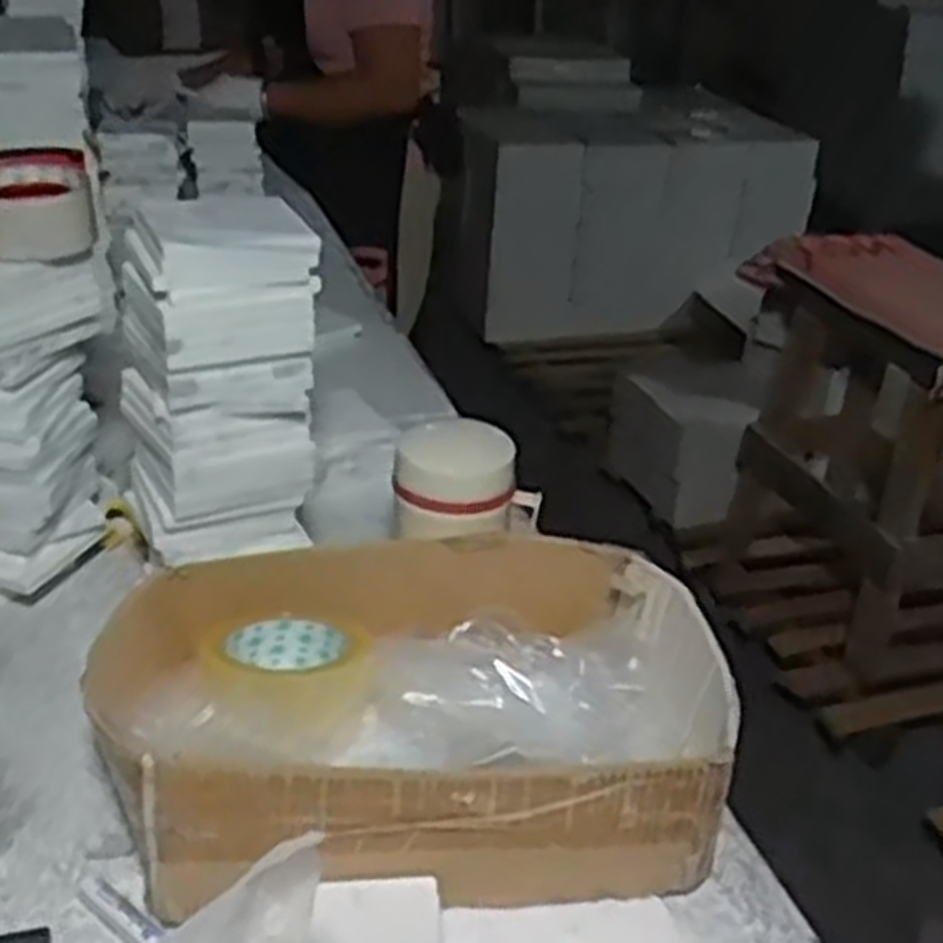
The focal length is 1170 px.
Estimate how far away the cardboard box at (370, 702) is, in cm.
74.6
